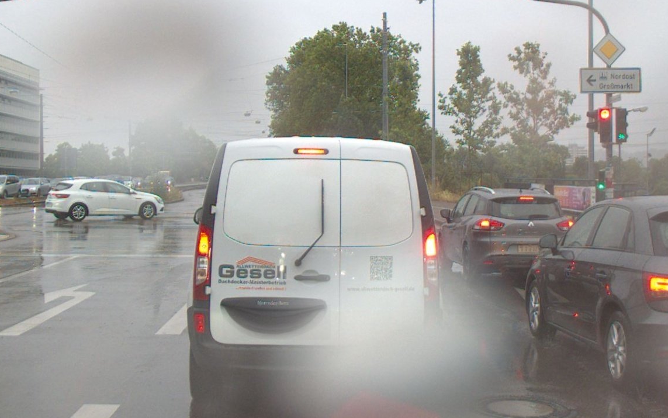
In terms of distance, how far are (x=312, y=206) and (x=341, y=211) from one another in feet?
0.64

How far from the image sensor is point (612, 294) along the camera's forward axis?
667 cm

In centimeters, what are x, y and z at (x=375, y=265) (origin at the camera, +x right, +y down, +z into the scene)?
(27, 35, 618)

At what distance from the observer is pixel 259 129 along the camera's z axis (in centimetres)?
619

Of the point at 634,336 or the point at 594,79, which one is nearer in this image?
the point at 634,336

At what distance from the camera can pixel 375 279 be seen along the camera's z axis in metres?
6.17

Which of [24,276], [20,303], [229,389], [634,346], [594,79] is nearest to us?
[229,389]

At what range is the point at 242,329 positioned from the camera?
20.1 ft

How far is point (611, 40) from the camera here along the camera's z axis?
23458 mm

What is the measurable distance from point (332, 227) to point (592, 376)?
8.95ft

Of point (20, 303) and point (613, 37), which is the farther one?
point (613, 37)

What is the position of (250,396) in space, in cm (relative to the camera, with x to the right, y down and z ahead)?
(-53, 114, 605)

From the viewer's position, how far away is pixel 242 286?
6168mm

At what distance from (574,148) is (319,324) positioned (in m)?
18.8

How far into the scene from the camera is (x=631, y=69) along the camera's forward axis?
2343 cm

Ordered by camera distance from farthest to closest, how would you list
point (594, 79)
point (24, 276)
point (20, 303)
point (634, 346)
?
point (594, 79) → point (24, 276) → point (20, 303) → point (634, 346)

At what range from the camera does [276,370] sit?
19.9 feet

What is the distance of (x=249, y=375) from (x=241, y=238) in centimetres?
84

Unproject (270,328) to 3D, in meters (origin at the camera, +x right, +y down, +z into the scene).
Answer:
(-0.41, 0.74, 6.14)

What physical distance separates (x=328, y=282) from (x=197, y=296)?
854 millimetres

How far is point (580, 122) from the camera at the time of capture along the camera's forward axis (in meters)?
23.6

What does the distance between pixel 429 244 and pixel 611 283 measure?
146 centimetres

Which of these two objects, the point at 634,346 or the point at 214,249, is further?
the point at 634,346
